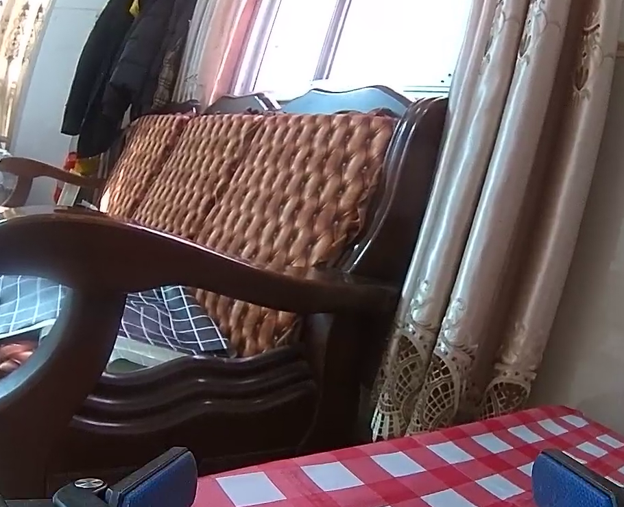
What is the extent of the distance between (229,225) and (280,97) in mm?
436

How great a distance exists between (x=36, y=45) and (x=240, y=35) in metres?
1.511

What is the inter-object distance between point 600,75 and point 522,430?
1.624 feet

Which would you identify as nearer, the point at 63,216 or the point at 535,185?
the point at 63,216

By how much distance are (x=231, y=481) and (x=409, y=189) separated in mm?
589

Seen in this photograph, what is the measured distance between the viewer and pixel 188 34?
1.930 metres

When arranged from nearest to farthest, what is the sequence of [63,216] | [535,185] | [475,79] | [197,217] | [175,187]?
[63,216] → [535,185] → [475,79] → [197,217] → [175,187]

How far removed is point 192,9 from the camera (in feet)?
6.498

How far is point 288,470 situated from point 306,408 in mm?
441

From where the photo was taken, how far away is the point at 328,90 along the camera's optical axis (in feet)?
3.639

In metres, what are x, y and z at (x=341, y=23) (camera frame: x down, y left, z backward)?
(-0.677, -0.072, -1.394)

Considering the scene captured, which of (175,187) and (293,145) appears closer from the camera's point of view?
(293,145)

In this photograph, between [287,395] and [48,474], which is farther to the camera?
[287,395]

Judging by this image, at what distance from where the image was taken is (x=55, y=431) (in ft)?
1.689

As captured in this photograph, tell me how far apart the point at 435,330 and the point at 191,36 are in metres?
1.726

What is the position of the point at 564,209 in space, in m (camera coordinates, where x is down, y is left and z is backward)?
(-0.068, -0.334, -0.626)

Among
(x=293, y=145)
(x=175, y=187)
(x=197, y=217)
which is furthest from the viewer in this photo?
(x=175, y=187)

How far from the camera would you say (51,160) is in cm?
248.0

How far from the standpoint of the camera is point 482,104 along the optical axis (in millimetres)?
663

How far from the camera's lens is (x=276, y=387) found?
0.736 metres

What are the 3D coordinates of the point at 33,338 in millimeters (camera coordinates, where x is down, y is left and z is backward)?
(102, 385, -620)

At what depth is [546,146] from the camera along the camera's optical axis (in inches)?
25.08

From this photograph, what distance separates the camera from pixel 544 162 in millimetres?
641
